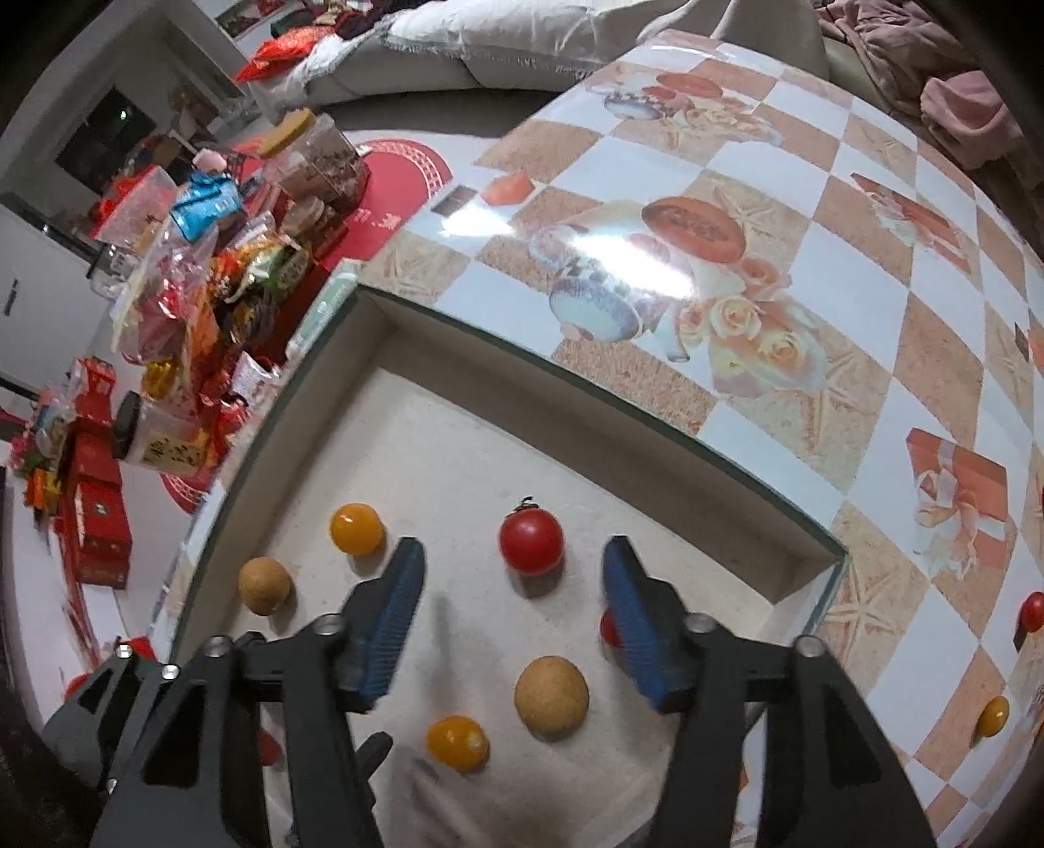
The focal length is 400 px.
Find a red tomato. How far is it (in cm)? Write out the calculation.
Pixel: (530, 540)
Edge pixels: (507, 516), (555, 564)
Span in the image = sqrt((555 - 507)**2 + (564 - 516)**2) = 68 px
True span ~ 2.2 cm
Depth = focal length * true span / span in the image = 400 * 2.2 / 68 = 12.9 cm
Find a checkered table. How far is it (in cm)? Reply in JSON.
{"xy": [816, 274], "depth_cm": 13.4}
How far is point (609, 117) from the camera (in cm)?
19.2
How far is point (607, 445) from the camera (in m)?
0.14
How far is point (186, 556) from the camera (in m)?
0.20
